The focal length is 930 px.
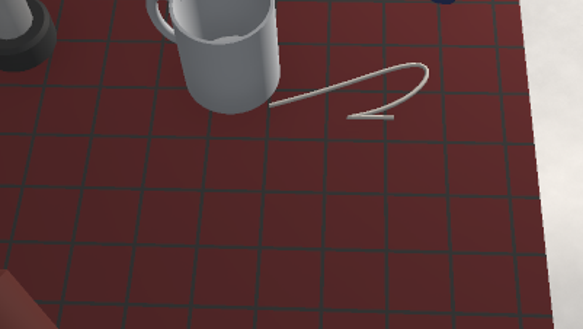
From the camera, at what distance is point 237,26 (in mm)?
867

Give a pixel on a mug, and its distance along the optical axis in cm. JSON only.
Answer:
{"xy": [223, 16], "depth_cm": 85.3}

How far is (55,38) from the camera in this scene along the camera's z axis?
88.2 centimetres

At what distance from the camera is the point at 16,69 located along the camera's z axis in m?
0.864

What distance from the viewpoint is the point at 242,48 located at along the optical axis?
76.1cm

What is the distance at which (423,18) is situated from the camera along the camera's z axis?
888 mm

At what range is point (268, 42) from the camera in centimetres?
78.4
